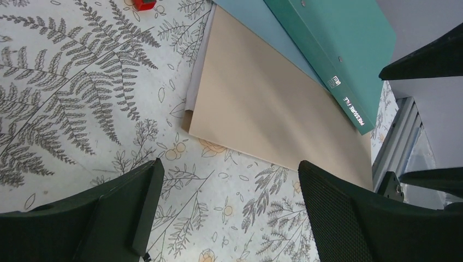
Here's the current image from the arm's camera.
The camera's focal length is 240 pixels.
**From the camera, how far is the teal folder seen at (339, 31)?
a. 314 millimeters
b. 626 millimeters
c. 2490 millimeters
d. 1249 millimeters**
a. 314 millimeters

**For alignment with the tan sheet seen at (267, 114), is a left correction of the hand required?
a. No
b. Yes**
a. No

**What distance separates the tan sheet from the camera?
a. 111 millimeters
b. 240 millimeters**
b. 240 millimeters

**In the left-right direction, how far is the teal folder seen at (339, 31) from the fingers?
a. 147 millimeters left
b. 147 millimeters right**
b. 147 millimeters right

